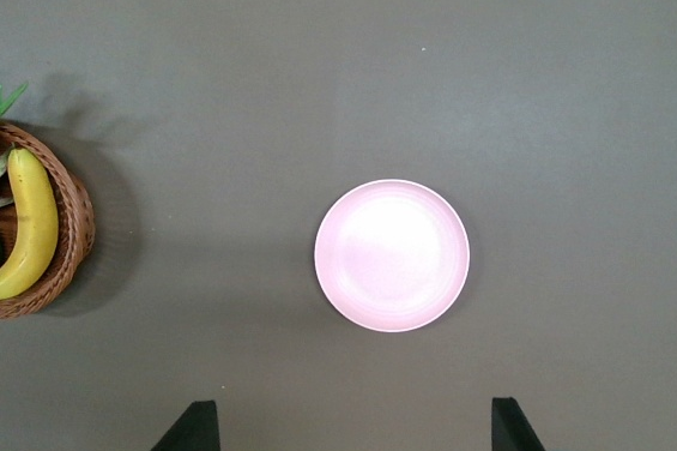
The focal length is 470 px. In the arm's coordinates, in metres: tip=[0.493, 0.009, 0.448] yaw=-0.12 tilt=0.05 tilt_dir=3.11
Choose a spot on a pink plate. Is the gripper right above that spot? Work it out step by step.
Pink plate: pixel (392, 242)
Spot straight below the gripper: (392, 244)
Offset right in the image ≈ 0.000 m
Offset up in the image ≈ 0.002 m
Image right, in the arm's axes = (cos(yaw), sin(yaw)) = (cos(-0.12), sin(-0.12)) = (0.993, -0.120)
Image up, in the arm's axes = (-sin(yaw), cos(yaw)) = (0.120, 0.993)
Move = offset right × image right + offset up × image up = 0.000 × (0.993, -0.120) + 0.002 × (0.120, 0.993) = (0.000, 0.002) m
Goal = tip + move = (0.493, 0.009) + (0.000, 0.002) = (0.493, 0.011) m
Length of the move = √(0.000² + 0.002²) = 0.002 m
Lined up (within 0.02 m)? 0.002 < 0.02, so yes
